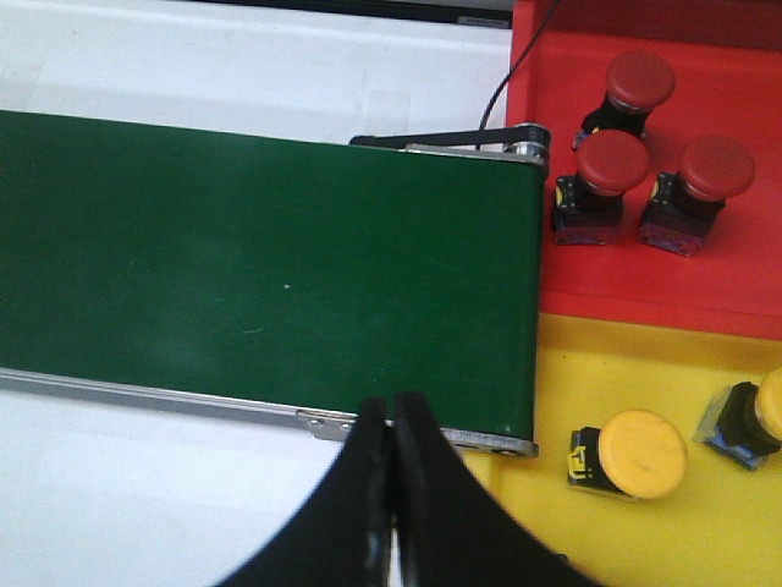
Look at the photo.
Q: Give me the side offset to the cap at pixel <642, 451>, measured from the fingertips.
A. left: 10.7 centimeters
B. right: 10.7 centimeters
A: B
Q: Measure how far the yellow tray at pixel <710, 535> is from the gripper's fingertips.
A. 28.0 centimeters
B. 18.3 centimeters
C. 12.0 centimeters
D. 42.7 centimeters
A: A
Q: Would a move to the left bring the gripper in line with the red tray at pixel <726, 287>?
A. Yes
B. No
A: B
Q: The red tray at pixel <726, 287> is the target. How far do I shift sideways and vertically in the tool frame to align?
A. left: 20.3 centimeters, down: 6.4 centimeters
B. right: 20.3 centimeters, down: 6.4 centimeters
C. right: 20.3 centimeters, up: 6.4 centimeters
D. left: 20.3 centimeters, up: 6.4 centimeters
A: B
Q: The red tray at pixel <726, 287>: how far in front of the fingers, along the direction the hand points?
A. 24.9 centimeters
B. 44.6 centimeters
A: A
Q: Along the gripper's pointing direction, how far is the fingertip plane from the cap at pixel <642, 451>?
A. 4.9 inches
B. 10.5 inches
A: A
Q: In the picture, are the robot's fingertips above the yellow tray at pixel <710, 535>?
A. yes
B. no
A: A
